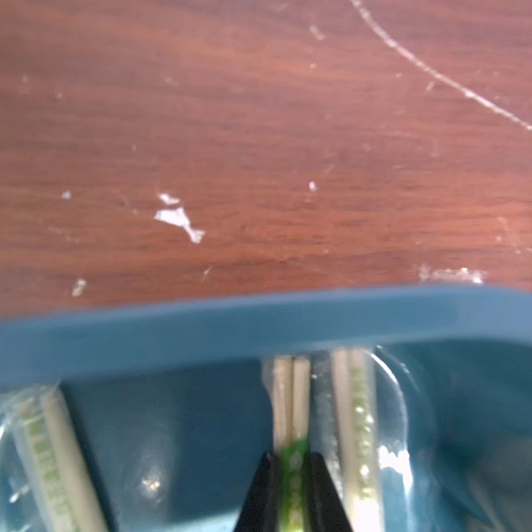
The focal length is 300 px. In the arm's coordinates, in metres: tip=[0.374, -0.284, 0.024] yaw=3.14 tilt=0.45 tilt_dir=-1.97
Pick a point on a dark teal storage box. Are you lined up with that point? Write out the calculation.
Dark teal storage box: pixel (168, 407)
Going straight down, the gripper lands at: (288, 457)
Gap right in the image ≈ -0.036 m
Gap up in the image ≈ 0.017 m
Image right, in the arm's axes = (cos(yaw), sin(yaw)) = (cos(3.14), sin(3.14)) = (-1.000, 0.002)
Image up, in the arm's axes = (-sin(yaw), cos(yaw)) = (-0.002, -1.000)
Move = gap right × image right + gap up × image up = -0.036 × (-1.000, 0.002) + 0.017 × (-0.002, -1.000) = (0.036, -0.017) m
Goal = tip + move = (0.374, -0.284) + (0.036, -0.017) = (0.410, -0.301) m
Length of the move = √(0.036² + (-0.017)²) = 0.040 m
Lined up (within 0.02 m)? 0.040 ≥ 0.02, so no
